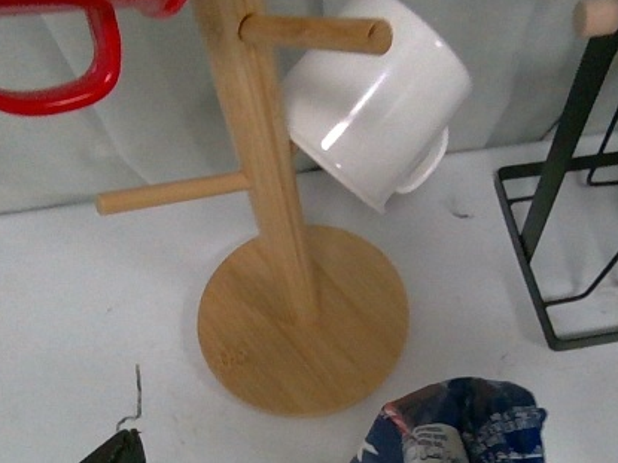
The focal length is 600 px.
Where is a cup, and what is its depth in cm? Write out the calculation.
Location: (368, 115)
Edge pixels: (322, 167), (435, 33)
Apparent size = sqrt((435 - 322)^2 + (167 - 33)^2) = 175 px
Physical size ≈ 6.6 cm
Distance = focal length * physical size / apparent size = 600 * 6.6 / 175 = 22.6 cm
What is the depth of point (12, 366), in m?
0.367
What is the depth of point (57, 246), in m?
0.406
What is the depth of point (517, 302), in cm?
36.0
